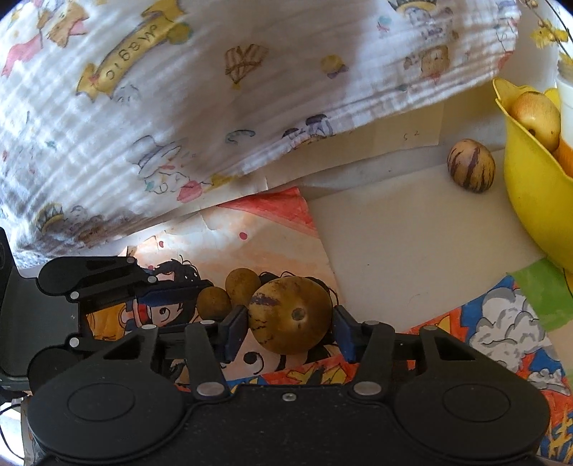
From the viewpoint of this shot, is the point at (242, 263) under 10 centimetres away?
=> No.
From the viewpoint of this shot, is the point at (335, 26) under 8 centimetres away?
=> No.
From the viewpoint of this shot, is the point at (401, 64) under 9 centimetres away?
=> No.
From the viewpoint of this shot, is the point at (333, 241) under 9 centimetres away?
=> No.
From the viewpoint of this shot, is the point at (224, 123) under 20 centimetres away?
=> Yes.
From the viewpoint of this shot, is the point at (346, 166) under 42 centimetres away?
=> Yes.
